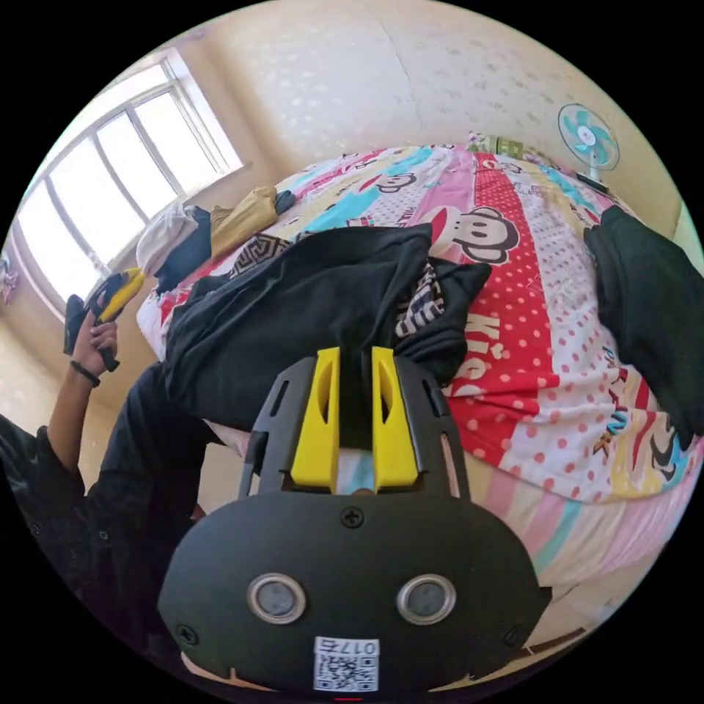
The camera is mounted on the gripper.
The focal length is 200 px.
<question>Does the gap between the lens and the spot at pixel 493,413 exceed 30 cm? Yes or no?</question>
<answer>No</answer>
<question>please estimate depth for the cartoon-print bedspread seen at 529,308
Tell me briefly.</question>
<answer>Close to 15.7 cm.</answer>
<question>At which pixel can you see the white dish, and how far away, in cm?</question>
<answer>I can't see the white dish here.</answer>
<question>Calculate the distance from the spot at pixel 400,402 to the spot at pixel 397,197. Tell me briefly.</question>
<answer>Around 51.1 cm.</answer>
